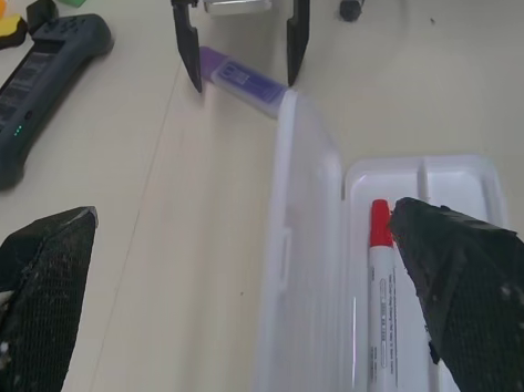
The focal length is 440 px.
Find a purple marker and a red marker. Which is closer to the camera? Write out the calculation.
Purple marker: at (253, 88), depth: about 36.5 cm
Red marker: at (381, 256), depth: about 26.7 cm
Comparison: 26.7 < 36.5
Closer to the camera: red marker
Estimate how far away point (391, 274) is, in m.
0.26
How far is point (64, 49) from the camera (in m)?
0.47
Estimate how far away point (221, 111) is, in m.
0.38
